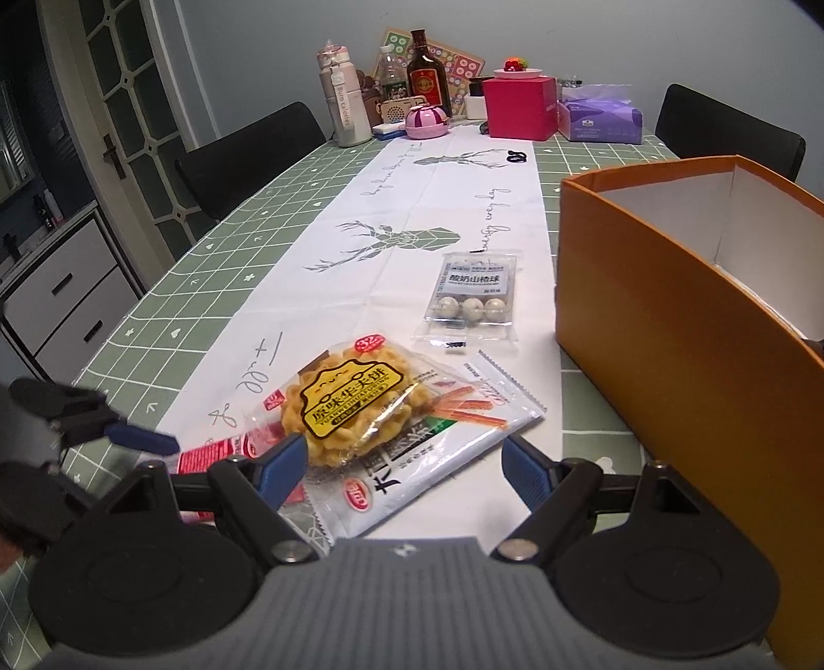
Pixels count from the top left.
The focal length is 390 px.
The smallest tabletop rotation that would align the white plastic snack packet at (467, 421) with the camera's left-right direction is 31°.
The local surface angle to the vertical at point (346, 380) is 79°.
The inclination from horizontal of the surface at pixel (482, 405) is 11°.
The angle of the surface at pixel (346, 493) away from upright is 73°.
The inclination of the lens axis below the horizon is 41°.
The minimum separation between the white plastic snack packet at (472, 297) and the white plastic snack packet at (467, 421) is 1.9 centimetres.
